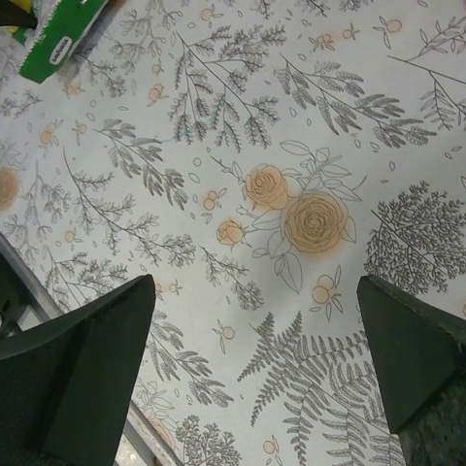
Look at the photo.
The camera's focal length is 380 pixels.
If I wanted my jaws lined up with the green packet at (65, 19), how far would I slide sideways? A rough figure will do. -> left by 15 cm
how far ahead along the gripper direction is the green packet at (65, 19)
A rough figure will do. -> 24 cm
